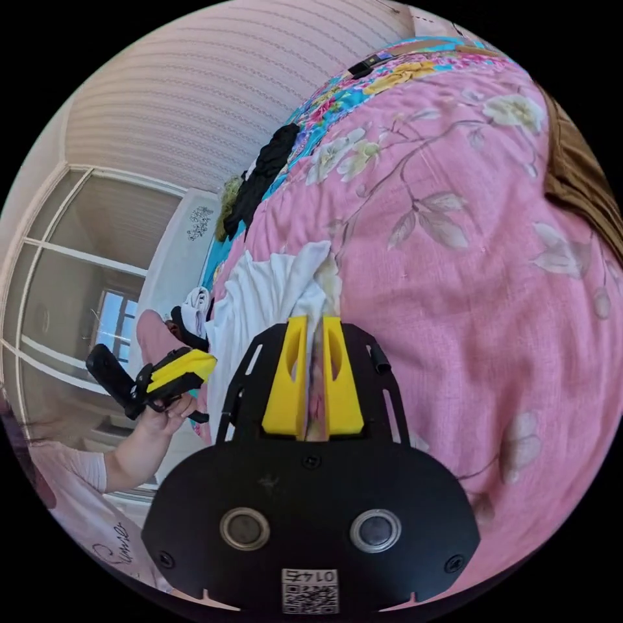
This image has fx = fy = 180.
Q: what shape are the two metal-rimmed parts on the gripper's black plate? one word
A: Round
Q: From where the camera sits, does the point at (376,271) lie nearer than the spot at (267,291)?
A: yes
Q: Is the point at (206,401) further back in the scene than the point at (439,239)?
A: yes
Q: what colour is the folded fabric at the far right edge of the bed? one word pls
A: Brown
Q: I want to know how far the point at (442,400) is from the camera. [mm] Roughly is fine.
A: 96 mm
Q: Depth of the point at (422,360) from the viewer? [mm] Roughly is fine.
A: 115 mm
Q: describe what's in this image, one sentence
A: A fisheye view of a black gripper with yellow jaws at a white cloth on a pink floral bedspread, with more clothes on the bed and a person at left holding another yellow-jawed gripper.
